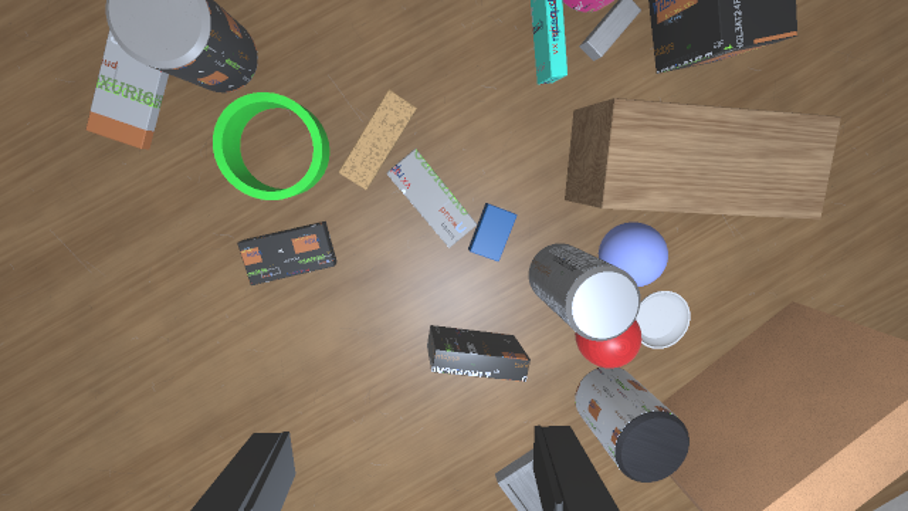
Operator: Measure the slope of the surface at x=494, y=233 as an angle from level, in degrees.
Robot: 0
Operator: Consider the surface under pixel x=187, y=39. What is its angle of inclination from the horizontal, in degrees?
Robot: 1
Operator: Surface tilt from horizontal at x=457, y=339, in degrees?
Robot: 90
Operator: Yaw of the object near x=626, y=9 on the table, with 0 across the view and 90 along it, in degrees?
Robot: 49
